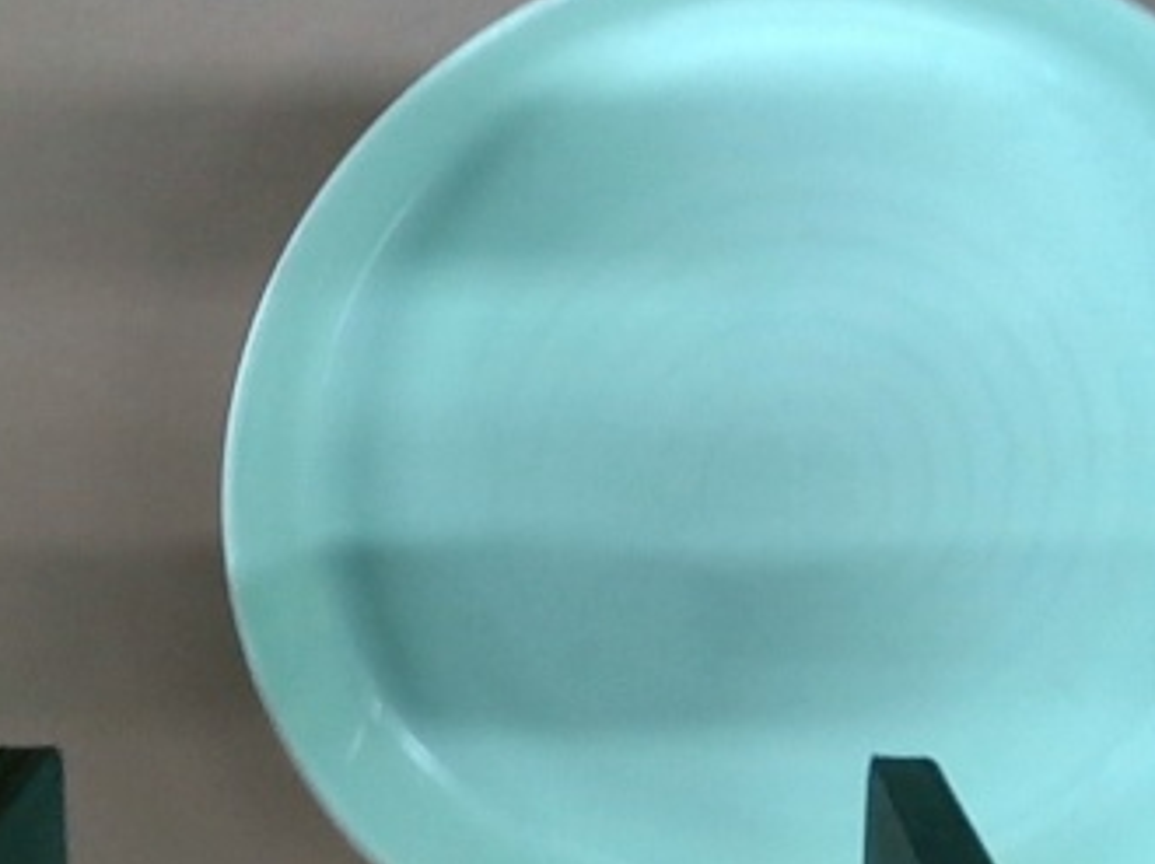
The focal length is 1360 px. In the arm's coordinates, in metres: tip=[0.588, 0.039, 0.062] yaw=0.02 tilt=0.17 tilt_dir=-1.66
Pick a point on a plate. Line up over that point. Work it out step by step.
Plate: pixel (827, 351)
Spot straight below the gripper: (500, 531)
Error right in the picture ≈ 0.056 m
Error up in the picture ≈ 0.031 m
Picture right, in the arm's axes = (cos(yaw), sin(yaw)) = (cos(0.02), sin(0.02)) = (1.000, 0.020)
Picture up, in the arm's axes = (-sin(yaw), cos(yaw)) = (-0.020, 1.000)
Move = error right × picture right + error up × picture up = 0.056 × (1.000, 0.020) + 0.031 × (-0.020, 1.000) = (0.055, 0.032) m
New position = tip + move = (0.588, 0.039) + (0.055, 0.032) = (0.643, 0.071) m
Distance to move = √(0.055² + 0.032²) = 0.064 m
Lined up already (within 0.02 m)? 0.064 ≥ 0.02, so no
